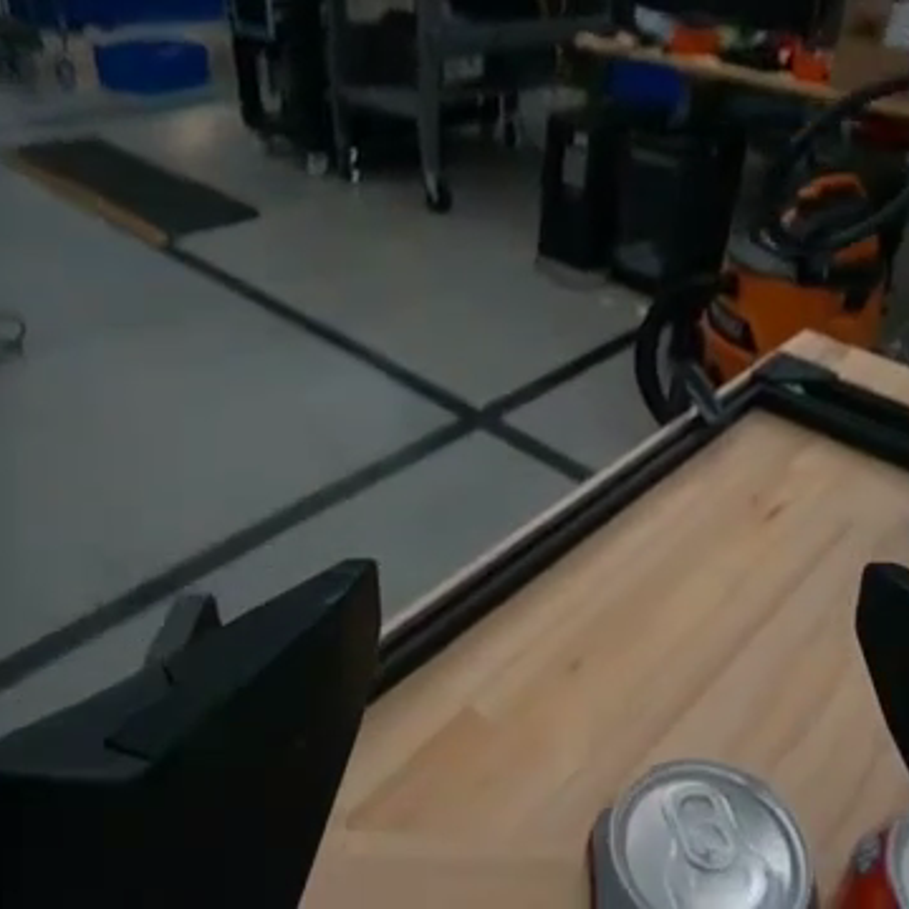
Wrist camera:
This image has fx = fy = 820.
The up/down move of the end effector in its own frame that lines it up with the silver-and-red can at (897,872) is 12.1 cm down.
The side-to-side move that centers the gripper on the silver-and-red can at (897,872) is 8.1 cm right.
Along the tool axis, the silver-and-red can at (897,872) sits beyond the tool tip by 7.0 cm.
